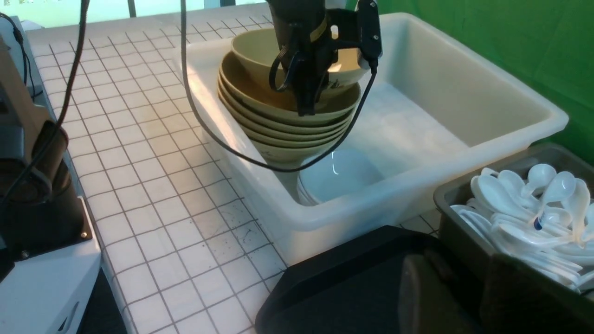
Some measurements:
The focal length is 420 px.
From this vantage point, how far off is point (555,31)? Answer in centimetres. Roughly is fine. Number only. 68
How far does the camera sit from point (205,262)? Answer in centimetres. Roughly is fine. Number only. 57
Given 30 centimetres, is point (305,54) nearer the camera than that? no
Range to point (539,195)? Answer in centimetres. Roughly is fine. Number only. 64
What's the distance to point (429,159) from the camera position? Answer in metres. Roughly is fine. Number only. 0.77
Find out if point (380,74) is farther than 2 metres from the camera no
